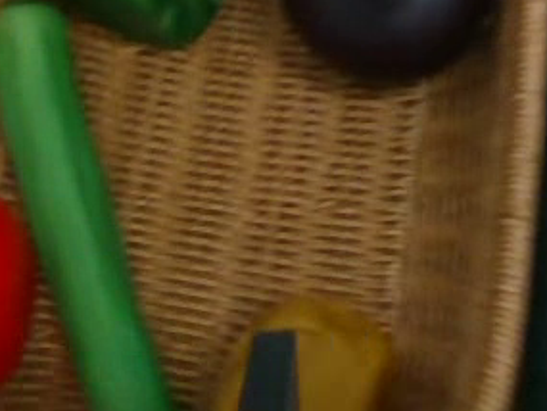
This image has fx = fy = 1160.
Which of the spot at [473, 256] or the spot at [194, 70] is the shorter distance from the camera?
=> The spot at [473, 256].
Answer this for the image: the spot at [528, 104] closer to the camera than the spot at [142, 54]?
=> Yes.
What's the as-the-crow-flies distance from the spot at [142, 54] to the spot at [528, 104]?
=> 18.2 centimetres.
please estimate depth for the spot at [144, 52]
=> 49.4 centimetres.
i need the depth for the spot at [81, 390]
=> 44.5 centimetres.
Give me the direct distance from the spot at [144, 52] to the spot at [473, 256].
=> 17.1 centimetres.
I want to know how far the spot at [81, 390] is from the spot at [194, 70].
=> 13.9 centimetres.
What's the distance from my viewpoint to the spot at [133, 39]?
=> 48.8 centimetres.
